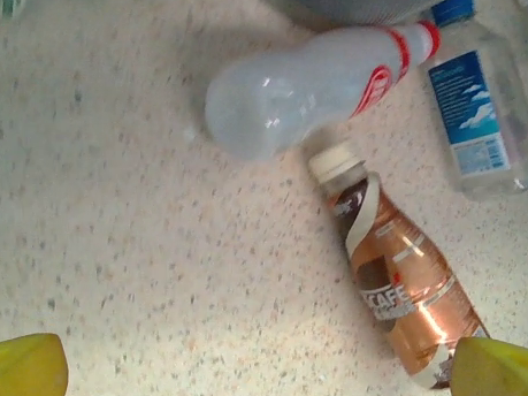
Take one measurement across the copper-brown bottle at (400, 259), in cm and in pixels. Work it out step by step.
Physical size ≈ 5.1 cm
Edges: (358, 285), (430, 242)
Size in the image = √((430 - 358)² + (285 - 242)²) = 84 px
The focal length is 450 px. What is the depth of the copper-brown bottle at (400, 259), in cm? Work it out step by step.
Distance = focal length × physical size / size in the image = 450 × 5.1 / 84 = 27.3 cm
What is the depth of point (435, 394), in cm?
33.4
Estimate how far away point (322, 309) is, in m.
0.293
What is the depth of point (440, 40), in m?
0.342
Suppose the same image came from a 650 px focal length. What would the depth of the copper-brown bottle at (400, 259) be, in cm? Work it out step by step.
Distance = focal length × physical size / size in the image = 650 × 5.1 / 84 = 39.5 cm
